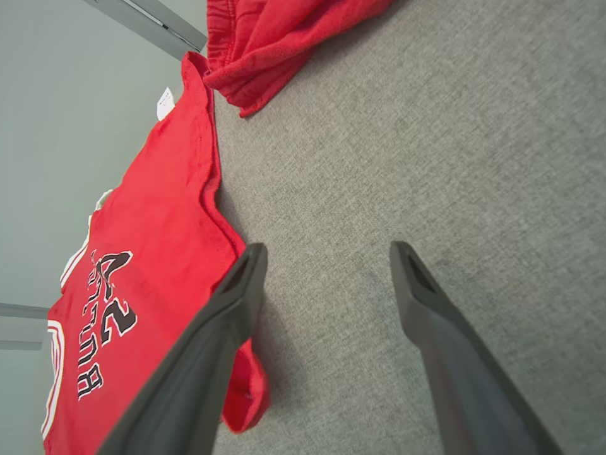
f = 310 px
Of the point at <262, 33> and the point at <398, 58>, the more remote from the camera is the point at <262, 33>.
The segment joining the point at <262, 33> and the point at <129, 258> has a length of 0.217 metres.
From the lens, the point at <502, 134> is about 0.106 metres away.
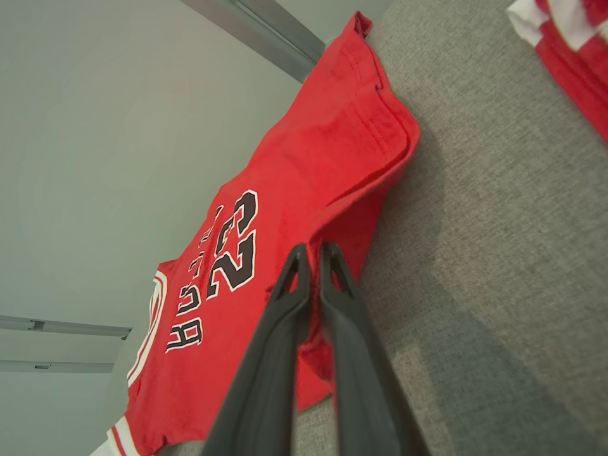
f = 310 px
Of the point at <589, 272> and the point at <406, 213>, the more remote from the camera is the point at <406, 213>.
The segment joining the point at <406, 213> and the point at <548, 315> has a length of 0.067 metres.
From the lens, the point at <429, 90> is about 0.162 metres away.
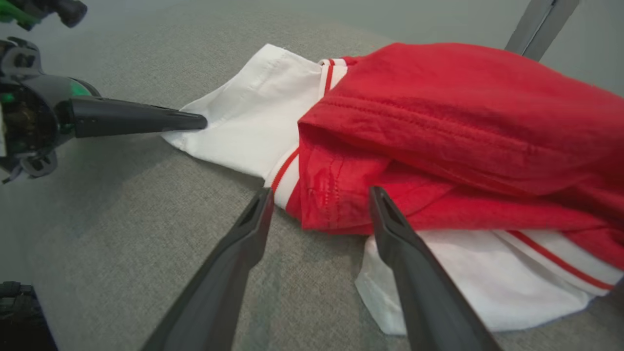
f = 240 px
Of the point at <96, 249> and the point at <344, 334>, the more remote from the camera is the point at <96, 249>.
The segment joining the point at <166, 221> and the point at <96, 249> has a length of 0.054 metres.
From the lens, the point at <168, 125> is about 0.188 metres away.
